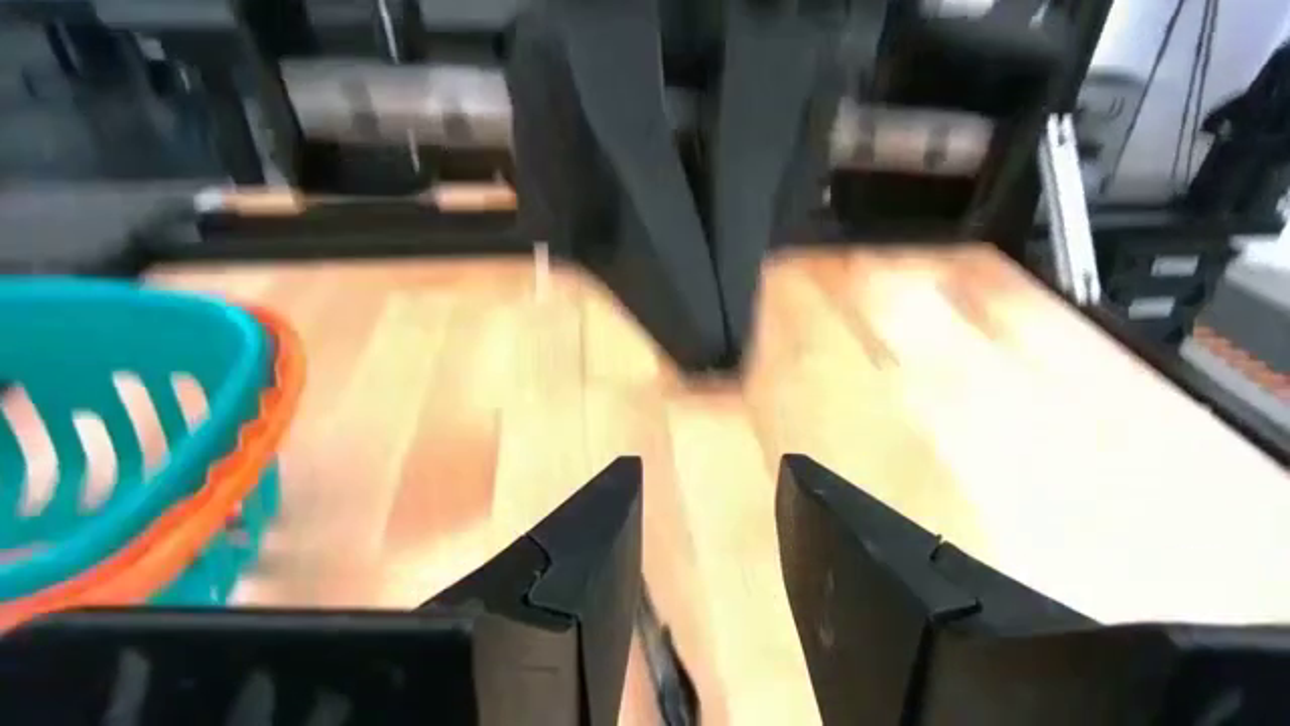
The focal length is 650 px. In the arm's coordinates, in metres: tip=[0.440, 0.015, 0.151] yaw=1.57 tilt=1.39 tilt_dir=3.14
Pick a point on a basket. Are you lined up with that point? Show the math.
Basket: at (91, 331)
Spot straight below the gripper: below the picture
Gap right in the picture ≈ -0.252 m
Gap up in the picture ≈ 0.163 m
Picture right, in the arm's axes = (cos(yaw), sin(yaw)) = (cos(1.57), sin(1.57)) = (0.001, 1.000)
Picture up, in the arm's axes = (-sin(yaw), cos(yaw)) = (-1.000, 0.001)
Move = gap right × picture right + gap up × picture up = -0.252 × (0.001, 1.000) + 0.163 × (-1.000, 0.001) = (-0.163, -0.252) m
Goal = tip + move = (0.440, 0.015) + (-0.163, -0.252) = (0.277, -0.237) m
Distance to move = √((-0.163)² + (-0.252)²) = 0.300 m
Lined up (within 0.02 m)? 0.300 ≥ 0.02, so no
